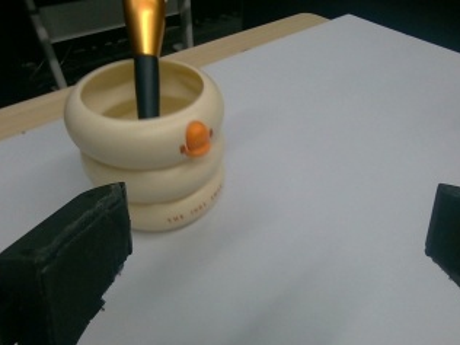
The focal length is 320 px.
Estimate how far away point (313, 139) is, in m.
0.35
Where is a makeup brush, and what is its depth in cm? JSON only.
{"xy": [137, 15], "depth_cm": 21.5}
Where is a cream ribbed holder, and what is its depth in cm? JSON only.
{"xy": [159, 153], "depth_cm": 18.8}
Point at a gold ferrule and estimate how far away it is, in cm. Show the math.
Position in the image: (149, 29)
Opposite edges: (128, 28), (163, 28)
Span in the image = 163 - 128 = 35 px
Real span ≈ 2.4 cm
Distance = focal length * real span / span in the image = 320 * 2.4 / 35 = 21.9 cm
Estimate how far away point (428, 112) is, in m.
0.41
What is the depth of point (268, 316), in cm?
20.9
